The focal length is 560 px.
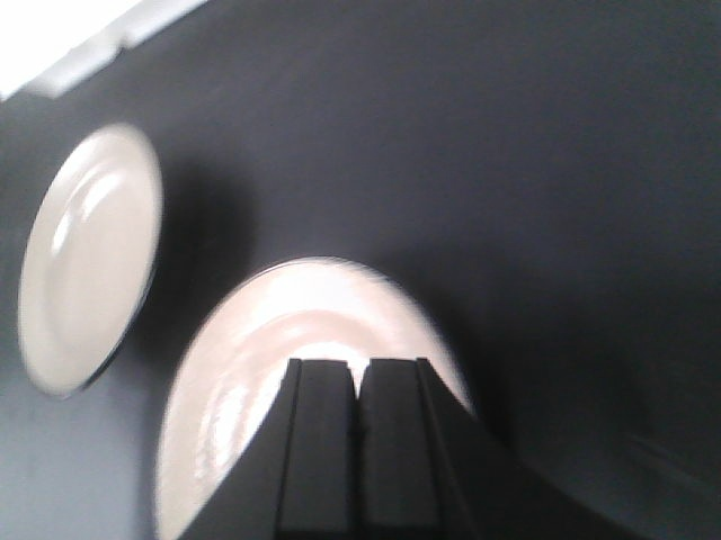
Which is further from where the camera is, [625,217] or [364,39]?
[364,39]

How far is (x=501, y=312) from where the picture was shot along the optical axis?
27.5 cm

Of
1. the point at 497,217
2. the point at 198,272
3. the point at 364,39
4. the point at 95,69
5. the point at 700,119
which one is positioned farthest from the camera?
the point at 95,69

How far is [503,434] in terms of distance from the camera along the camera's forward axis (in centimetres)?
26.3

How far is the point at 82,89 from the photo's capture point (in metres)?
0.626

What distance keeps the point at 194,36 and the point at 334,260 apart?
0.937 ft

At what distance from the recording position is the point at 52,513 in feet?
1.633

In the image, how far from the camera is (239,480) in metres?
0.078

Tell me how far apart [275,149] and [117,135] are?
0.131m

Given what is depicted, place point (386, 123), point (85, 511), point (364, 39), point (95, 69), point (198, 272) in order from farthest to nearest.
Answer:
point (95, 69)
point (85, 511)
point (198, 272)
point (364, 39)
point (386, 123)

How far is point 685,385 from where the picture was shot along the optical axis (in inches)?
8.76

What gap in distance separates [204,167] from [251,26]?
12.0 cm

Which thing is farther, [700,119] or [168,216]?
[168,216]

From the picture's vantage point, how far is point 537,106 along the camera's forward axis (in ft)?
0.942

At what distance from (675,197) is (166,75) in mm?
445

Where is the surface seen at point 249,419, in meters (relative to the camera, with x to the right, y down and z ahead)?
(-0.064, 0.099, 0.332)

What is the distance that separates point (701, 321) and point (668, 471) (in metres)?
0.061

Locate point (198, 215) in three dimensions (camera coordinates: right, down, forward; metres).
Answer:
(-0.128, -0.030, 0.449)

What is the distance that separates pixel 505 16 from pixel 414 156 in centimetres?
9.1

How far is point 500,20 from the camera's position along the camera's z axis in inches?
12.28

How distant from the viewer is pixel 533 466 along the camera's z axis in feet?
0.830

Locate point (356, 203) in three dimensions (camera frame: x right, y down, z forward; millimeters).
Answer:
(-1, -31, 349)

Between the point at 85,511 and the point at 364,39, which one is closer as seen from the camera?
the point at 364,39
